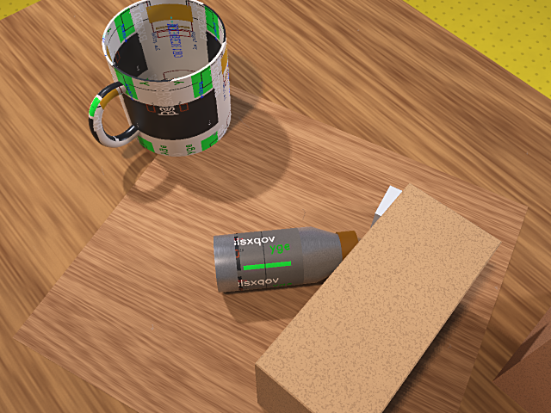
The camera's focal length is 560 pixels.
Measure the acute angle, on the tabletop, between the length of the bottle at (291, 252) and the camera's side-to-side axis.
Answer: 7 deg
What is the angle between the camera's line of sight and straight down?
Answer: 31 deg
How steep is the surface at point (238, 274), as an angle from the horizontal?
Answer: 52 deg
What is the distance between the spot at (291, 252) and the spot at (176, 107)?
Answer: 15 cm
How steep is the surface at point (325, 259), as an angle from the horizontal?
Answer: 44 deg
